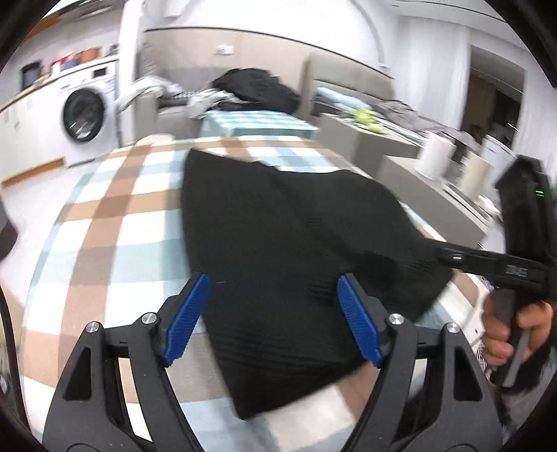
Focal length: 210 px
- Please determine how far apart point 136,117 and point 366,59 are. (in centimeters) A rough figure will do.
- 375 centimeters.
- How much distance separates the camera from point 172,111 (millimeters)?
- 1516 millimeters.
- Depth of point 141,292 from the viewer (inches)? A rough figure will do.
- 8 inches.
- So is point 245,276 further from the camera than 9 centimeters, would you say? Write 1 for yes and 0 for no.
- 1
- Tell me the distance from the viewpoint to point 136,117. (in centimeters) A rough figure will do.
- 141 centimeters.
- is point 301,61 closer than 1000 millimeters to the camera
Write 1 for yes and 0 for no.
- 0
